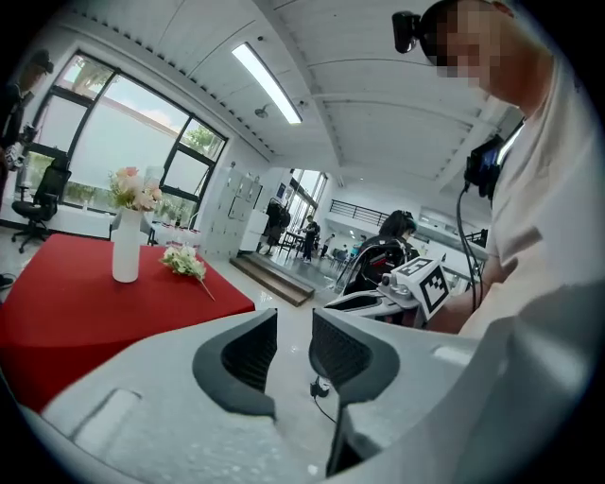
Input: Checking: how far is the spot at pixel (412, 131) from my camera right now (m)? A rough figure will do.
Output: 1.3 meters
Input: From the camera's point of view, is the spot at pixel (201, 304) more than 0.2 meters away? Yes or no?
Output: yes
Input: Tell me by how much the spot at pixel (239, 253) is farther from the camera than the spot at pixel (318, 108). Measure in m. A rough figure will do.
Output: 1.8 meters
Input: How far back from the lens is the spot at pixel (348, 217) (m)? A rough figure will do.
Output: 4.4 meters
Input: If I'm looking through this camera, how far away is the spot at pixel (314, 287) (m)? A rough figure will do.
Output: 2.7 meters
